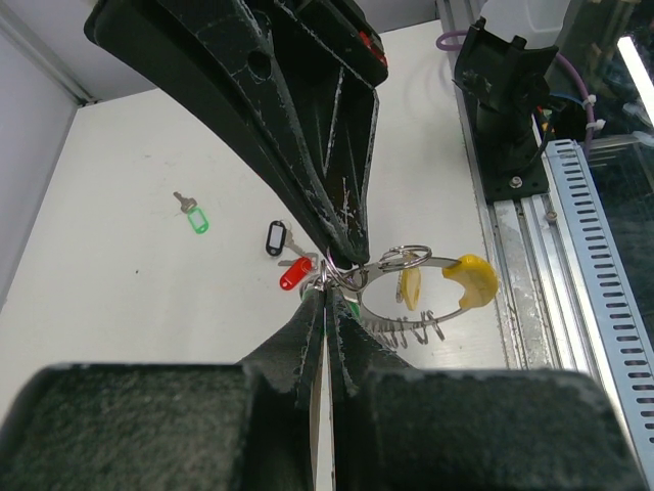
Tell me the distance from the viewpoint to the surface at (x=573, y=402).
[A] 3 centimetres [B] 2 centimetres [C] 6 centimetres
[A]
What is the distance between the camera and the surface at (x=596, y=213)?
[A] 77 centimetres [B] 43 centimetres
[B]
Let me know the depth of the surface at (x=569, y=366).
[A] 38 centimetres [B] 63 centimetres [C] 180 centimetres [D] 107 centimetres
[A]
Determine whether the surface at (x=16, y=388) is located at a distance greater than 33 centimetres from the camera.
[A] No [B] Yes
[B]
